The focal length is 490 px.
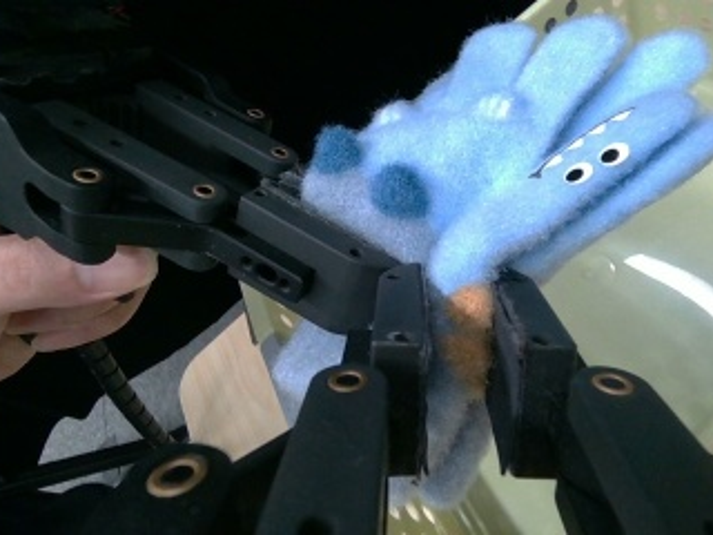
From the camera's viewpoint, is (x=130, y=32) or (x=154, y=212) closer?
(x=154, y=212)

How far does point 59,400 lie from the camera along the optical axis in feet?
4.099

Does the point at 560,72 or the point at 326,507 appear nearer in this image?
the point at 326,507

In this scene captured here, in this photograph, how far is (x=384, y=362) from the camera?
7.0cm

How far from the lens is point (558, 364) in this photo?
67mm

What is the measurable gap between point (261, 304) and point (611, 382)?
20.1cm

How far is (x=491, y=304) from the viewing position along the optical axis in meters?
0.089

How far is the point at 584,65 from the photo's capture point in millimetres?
96

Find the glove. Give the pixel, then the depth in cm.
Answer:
(511,168), 9.5 cm

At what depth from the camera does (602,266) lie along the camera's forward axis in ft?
0.817

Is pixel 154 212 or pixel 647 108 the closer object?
pixel 647 108

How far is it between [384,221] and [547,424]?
70 mm

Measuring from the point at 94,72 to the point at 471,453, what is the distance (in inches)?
5.27

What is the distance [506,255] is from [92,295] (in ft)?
0.353

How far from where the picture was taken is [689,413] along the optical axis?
0.196 metres

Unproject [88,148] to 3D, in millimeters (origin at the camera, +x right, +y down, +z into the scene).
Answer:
(-59, -27, 114)

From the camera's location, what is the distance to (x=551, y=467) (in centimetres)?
7.2

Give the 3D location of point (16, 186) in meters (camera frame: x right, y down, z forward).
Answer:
(-0.072, -0.017, 0.109)
